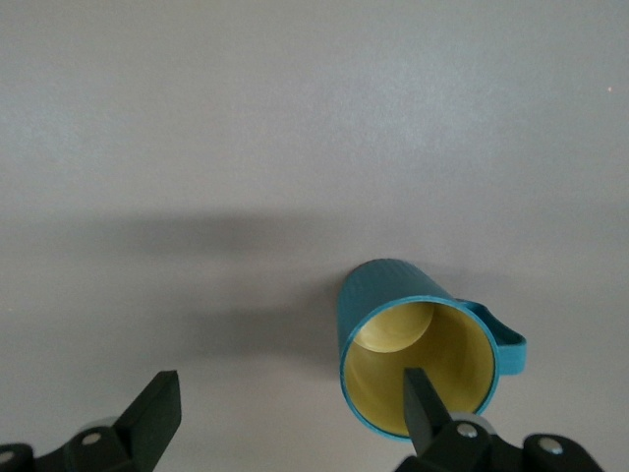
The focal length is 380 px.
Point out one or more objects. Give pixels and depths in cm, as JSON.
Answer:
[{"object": "small dark teal ribbed cup", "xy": [419, 349], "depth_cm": 26.6}]

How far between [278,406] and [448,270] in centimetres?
16.8

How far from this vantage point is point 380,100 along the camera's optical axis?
0.259 meters

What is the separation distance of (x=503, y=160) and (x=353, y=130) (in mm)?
108

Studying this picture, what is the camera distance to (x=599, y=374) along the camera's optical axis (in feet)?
0.953

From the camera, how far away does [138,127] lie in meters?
0.264

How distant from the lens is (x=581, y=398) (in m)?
0.294

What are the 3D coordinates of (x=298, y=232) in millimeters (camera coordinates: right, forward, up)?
(-13, 275, 4)

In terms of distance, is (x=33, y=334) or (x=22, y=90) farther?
(x=33, y=334)

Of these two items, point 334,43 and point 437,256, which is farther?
point 437,256

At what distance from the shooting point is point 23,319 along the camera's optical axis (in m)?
0.288

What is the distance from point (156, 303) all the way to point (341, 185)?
0.163 meters

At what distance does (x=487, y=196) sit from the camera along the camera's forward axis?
10.58 inches

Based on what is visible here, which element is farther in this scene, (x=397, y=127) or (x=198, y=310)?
(x=198, y=310)

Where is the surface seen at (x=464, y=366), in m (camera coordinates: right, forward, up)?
(0.084, 0.216, -0.073)

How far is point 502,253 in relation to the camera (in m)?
0.275

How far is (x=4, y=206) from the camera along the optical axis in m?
0.274

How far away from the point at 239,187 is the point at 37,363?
21.2 cm
